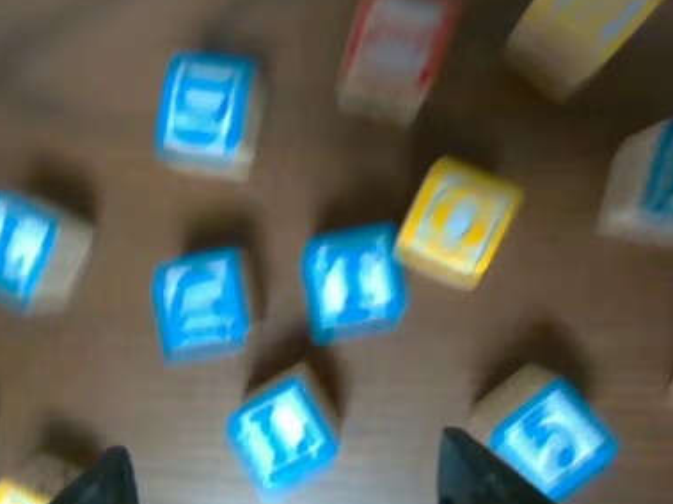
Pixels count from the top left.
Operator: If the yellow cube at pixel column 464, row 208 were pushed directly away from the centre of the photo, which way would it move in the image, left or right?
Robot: right
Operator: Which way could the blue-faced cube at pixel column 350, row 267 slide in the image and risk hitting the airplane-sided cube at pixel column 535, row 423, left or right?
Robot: right
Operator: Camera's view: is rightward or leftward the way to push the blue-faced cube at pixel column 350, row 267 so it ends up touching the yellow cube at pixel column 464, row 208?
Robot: rightward
